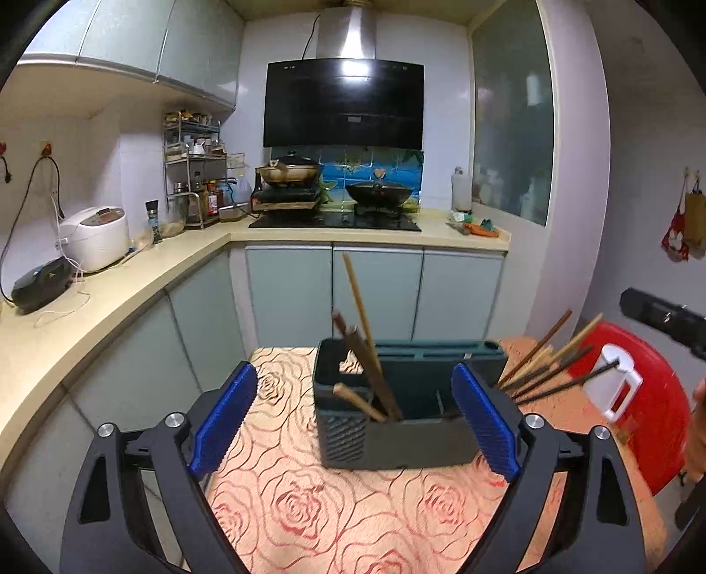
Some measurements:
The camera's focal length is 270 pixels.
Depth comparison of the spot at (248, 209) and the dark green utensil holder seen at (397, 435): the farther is the spot at (248, 209).
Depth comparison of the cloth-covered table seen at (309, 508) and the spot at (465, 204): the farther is the spot at (465, 204).
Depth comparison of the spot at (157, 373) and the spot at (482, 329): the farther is the spot at (482, 329).
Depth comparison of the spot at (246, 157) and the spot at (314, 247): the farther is the spot at (246, 157).
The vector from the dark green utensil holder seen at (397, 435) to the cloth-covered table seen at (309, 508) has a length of 14.4 cm.
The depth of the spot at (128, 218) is 77.8 cm.
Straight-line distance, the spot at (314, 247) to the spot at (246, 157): 84.1 cm.
